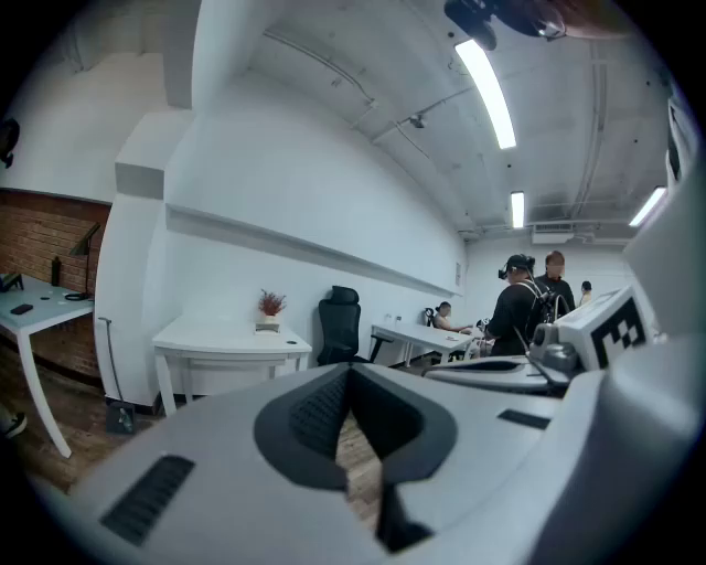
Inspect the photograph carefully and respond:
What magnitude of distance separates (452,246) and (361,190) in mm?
2910

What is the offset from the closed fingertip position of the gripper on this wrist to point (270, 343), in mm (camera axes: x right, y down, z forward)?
(-452, 280, 710)

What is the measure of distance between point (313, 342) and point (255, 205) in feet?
4.216

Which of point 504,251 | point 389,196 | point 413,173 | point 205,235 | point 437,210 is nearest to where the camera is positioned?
point 205,235

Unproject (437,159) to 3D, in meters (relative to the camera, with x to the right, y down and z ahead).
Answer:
(1.286, -1.873, 2.034)

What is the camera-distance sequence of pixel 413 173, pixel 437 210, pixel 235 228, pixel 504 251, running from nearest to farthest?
pixel 235 228, pixel 413 173, pixel 437 210, pixel 504 251

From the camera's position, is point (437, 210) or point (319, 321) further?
point (437, 210)

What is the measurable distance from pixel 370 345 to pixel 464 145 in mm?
3056

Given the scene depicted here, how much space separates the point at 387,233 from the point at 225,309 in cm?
183.4

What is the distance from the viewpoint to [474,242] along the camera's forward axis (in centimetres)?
407.0

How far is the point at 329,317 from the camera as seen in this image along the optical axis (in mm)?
1501

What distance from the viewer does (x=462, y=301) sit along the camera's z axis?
13.918ft

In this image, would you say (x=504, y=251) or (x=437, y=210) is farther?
(x=504, y=251)

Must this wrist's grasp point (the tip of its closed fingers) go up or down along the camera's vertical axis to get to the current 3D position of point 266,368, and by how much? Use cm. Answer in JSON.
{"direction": "down", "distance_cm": 67.9}

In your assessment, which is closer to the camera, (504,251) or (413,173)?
(413,173)

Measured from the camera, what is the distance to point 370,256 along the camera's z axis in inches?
69.90

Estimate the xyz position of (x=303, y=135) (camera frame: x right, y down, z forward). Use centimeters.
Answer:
(-45.5, -137.2, 121.7)

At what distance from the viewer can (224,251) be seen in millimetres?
1046

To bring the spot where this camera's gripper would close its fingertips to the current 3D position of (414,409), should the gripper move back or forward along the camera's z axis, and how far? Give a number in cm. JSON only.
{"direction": "back", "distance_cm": 5.8}

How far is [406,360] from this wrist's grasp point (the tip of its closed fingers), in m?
2.880

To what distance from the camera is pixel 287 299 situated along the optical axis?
137.1cm

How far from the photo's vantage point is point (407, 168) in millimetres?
2218

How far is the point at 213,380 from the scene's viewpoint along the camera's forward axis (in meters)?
0.952

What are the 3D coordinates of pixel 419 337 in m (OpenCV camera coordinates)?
(0.714, 0.587, 1.660)

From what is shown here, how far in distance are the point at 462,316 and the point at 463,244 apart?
6.680 feet

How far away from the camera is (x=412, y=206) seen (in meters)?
2.347

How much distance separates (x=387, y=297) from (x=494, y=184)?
111.32 inches
